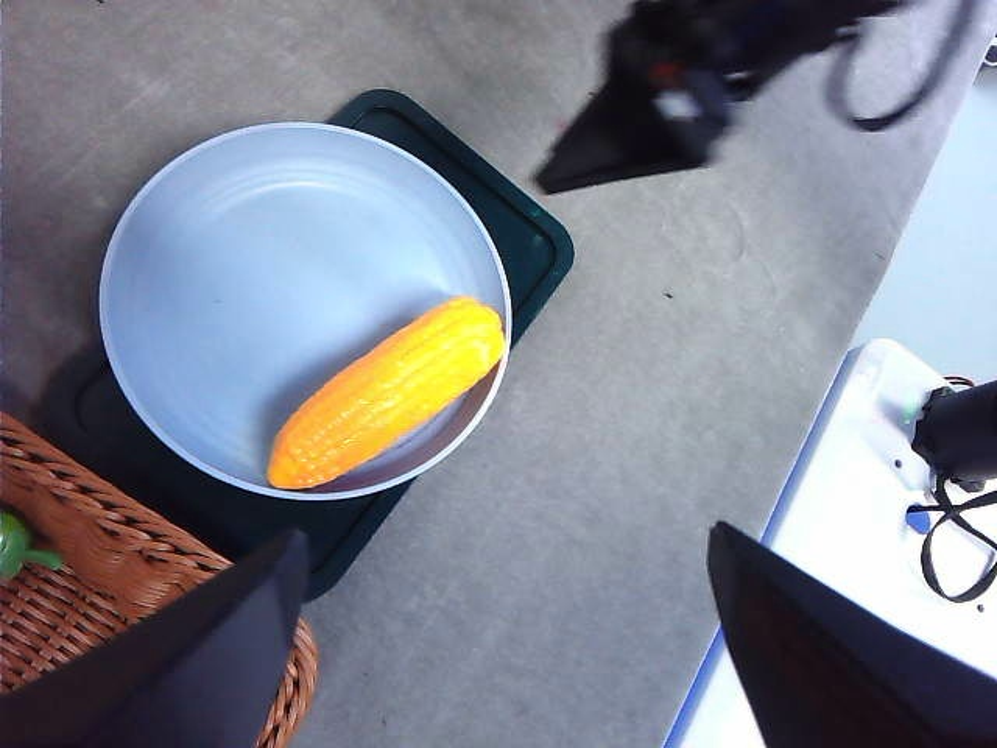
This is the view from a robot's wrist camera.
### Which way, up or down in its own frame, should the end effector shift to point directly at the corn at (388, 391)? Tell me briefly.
It's down.

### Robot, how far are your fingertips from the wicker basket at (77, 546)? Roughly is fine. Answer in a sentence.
The separation between the fingertips and the wicker basket at (77, 546) measures 26 cm.

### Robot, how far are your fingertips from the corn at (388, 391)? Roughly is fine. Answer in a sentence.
The separation between the fingertips and the corn at (388, 391) measures 23 cm.

